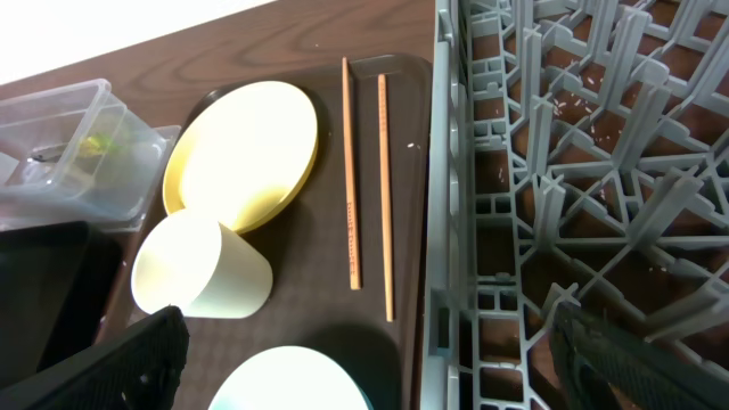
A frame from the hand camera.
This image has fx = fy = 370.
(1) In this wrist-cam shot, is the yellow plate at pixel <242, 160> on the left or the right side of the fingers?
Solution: Left!
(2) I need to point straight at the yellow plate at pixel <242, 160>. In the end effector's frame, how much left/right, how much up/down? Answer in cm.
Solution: Go 13.0 cm left and 5.1 cm down.
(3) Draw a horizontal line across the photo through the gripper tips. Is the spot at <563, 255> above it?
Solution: Yes.
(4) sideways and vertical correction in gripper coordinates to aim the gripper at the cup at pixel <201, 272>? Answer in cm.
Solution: Shift 10.9 cm left and 7.6 cm down.
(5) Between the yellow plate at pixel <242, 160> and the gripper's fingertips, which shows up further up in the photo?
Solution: The yellow plate at pixel <242, 160> is further up in the photo.
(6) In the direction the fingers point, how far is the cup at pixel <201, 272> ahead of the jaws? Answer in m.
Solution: Close to 0.135 m.
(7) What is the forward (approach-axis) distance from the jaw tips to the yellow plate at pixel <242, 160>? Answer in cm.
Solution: 30.6 cm ahead.
